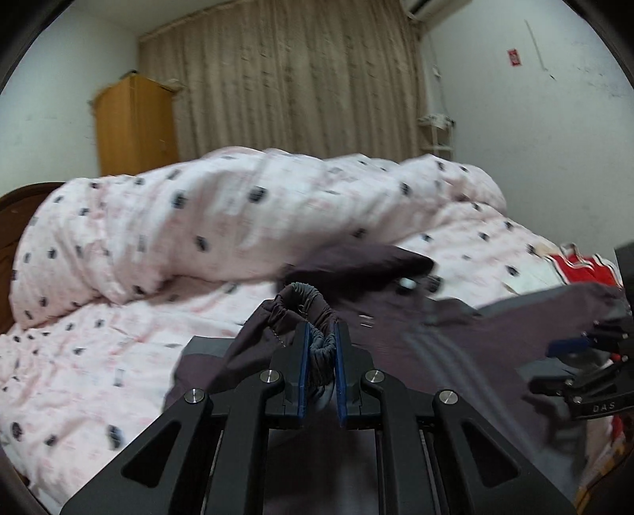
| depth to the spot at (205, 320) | 12.4 inches. |
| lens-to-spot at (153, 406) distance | 7.6 inches. |
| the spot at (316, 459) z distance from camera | 5.7 inches. |
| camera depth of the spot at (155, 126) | 53.8 inches. |
